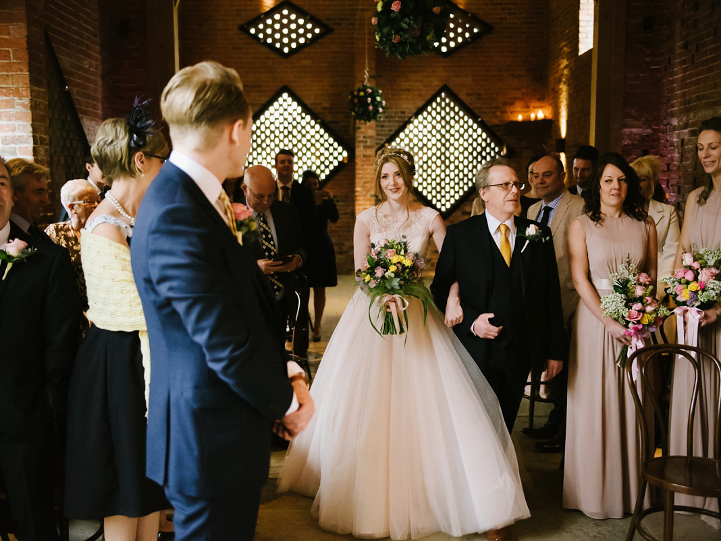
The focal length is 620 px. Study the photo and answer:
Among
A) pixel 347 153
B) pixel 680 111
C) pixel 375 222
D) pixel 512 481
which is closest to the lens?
pixel 512 481

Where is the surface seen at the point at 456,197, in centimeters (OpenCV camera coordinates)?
(167, -126, 1074)

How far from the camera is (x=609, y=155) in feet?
9.75

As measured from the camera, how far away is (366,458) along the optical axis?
2.70 meters

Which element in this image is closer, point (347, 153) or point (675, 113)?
point (675, 113)

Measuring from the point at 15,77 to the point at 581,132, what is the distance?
716 cm

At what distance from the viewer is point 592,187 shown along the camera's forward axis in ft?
9.80

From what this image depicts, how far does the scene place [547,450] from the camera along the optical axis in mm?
3738

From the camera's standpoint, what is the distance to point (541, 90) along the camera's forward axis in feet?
34.2

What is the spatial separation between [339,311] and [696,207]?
17.2 ft

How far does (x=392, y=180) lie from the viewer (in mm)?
3185

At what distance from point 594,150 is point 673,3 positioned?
8.24 ft

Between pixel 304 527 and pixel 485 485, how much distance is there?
853 millimetres

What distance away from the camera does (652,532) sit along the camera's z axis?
106 inches

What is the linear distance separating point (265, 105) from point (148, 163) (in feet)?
28.1

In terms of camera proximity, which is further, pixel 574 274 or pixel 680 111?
pixel 680 111

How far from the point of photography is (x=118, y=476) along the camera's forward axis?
6.72 ft

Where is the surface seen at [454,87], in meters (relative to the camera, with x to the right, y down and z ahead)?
(1.59, -3.09, 10.46)

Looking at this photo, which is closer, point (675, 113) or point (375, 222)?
point (375, 222)

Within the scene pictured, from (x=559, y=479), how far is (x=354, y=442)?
129 cm

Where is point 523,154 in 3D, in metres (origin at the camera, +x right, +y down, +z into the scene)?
(2.78, -1.98, 10.55)

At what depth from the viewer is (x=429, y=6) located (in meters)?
3.81

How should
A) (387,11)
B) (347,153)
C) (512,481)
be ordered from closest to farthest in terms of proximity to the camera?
(512,481), (387,11), (347,153)
